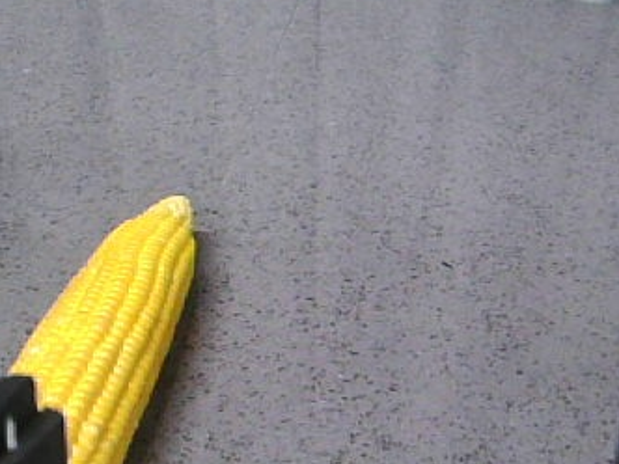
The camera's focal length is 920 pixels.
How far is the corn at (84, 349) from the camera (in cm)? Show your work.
Actual size ≈ 4.7 cm
Edge pixels: (36, 330), (155, 378)
Apparent size = √((155 - 36)² + (378 - 330)²) = 128 px
Distance from the camera = focal length · actual size / apparent size = 920 · 4.7 / 128 = 33.8 cm
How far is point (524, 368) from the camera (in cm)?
39.2
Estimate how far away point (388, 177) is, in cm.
51.3
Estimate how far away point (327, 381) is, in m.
0.382
